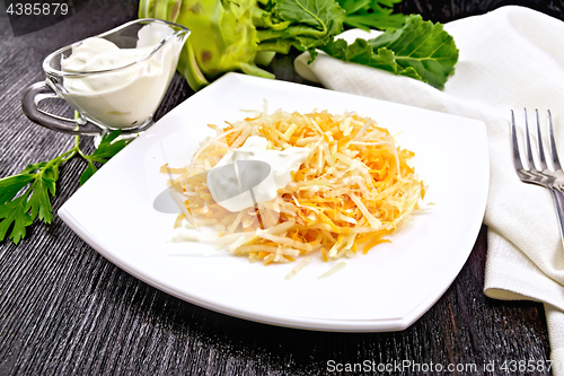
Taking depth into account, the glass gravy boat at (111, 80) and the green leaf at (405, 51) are 24.3 centimetres apart.
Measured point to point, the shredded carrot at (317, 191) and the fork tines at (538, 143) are 16.5 centimetres apart.
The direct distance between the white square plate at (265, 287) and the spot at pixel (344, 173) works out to 9.0 centimetres.
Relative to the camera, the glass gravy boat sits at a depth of 42.5 centimetres.
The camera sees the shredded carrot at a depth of 37.6 centimetres.
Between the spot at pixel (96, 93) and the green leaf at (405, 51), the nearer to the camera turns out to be the spot at pixel (96, 93).
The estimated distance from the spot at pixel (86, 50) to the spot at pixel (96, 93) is 4.4 centimetres.
